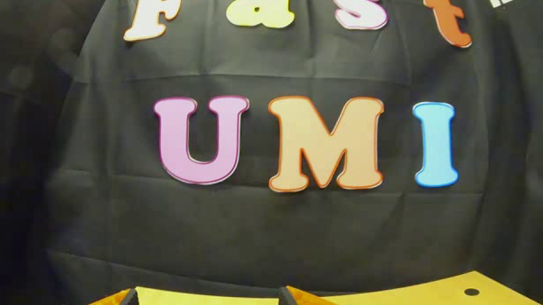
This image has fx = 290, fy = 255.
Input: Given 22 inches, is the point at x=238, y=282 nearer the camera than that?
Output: no
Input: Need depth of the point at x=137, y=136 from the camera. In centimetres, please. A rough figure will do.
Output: The camera is 81 centimetres from the point at x=137, y=136.
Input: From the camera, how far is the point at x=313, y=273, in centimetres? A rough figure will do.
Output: About 76 centimetres from the camera.
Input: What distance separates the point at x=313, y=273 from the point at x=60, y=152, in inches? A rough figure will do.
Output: Best guess: 36 inches.
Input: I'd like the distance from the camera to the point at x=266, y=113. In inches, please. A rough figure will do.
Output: The point at x=266, y=113 sits about 31 inches away.
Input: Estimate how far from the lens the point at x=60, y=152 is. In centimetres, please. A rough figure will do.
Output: Maybe 74 centimetres.
